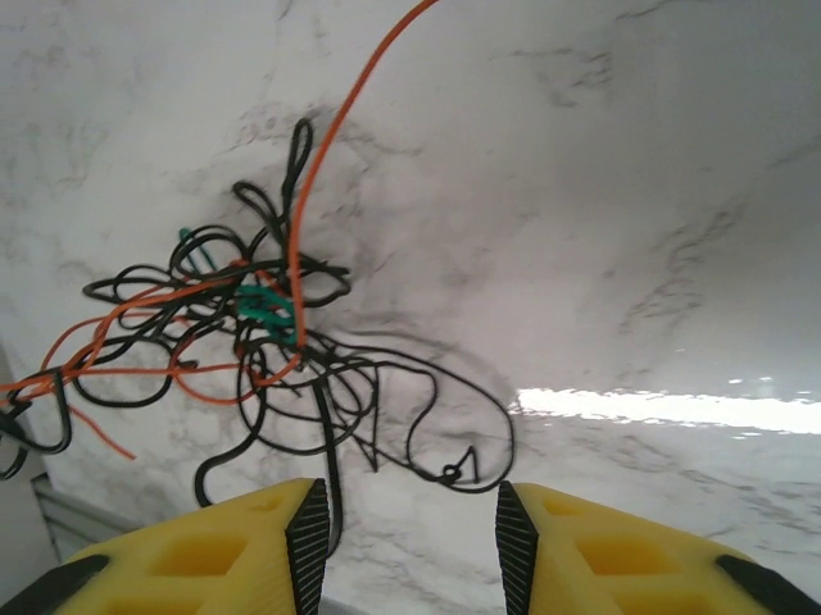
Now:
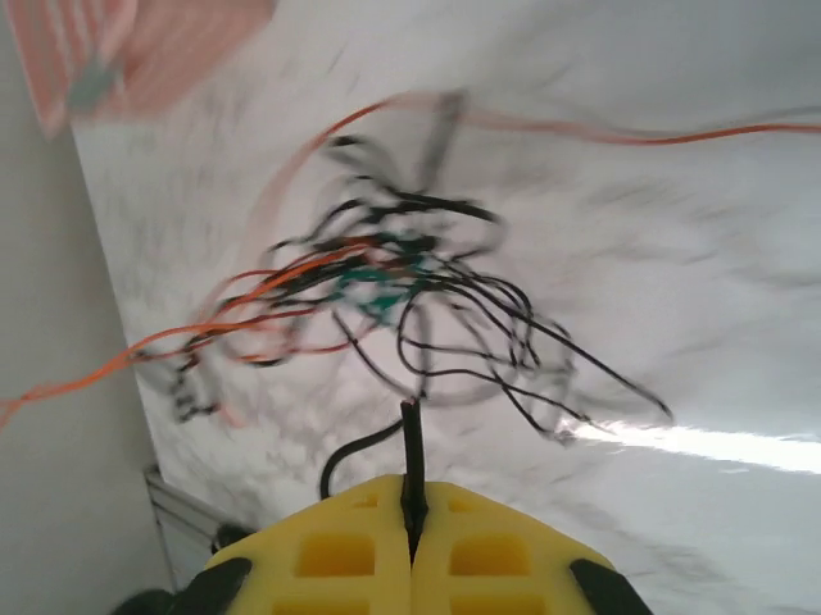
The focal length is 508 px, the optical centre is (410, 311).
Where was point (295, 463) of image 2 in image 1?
[207, 440]
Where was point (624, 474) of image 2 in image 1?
[695, 380]
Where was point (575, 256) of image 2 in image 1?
[611, 25]
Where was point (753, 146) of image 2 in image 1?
out of view
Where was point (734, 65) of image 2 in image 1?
out of view
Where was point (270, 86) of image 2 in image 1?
out of view
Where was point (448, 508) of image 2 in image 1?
on the gripper
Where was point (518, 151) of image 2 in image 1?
out of view
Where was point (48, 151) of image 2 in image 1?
out of view
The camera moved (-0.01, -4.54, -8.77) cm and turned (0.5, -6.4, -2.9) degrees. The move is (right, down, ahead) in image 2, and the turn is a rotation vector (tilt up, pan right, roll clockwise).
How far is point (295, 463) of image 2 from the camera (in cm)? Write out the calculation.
In image 1: (207, 440)
Lens distortion: small
Corrected for the turn = (207, 440) rotated by (-0.5, 6.4, 2.9) degrees = (264, 431)
Shift in y = 431 - 463 = -32 px
Pixels from centre = 431 - 311 = 120 px
Depth = (focal length * move down - pixels from centre * move ahead) / shift = (508 * (-4.54) - 120 * (-8.77)) / (-32) = (-2306.32 - (-1052.4)) / (-32) = -1253.92 / (-32) = 39.2 cm
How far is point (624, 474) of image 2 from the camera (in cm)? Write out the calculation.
In image 1: (695, 380)
Lens distortion: small
Corrected for the turn = (695, 380) rotated by (-0.5, 6.4, 2.9) degrees = (771, 407)
Shift in x = 771 - 624 = 147 px
Pixels from centre = 771 - 410 = 361 px
Depth = (focal length * move right - pixels from centre * move ahead) / shift = (508 * (-0.01) - 361 * (-8.77)) / 147 = (-5.08 - (-3165.97)) / 147 = 3160.89 / 147 = 21.5 cm
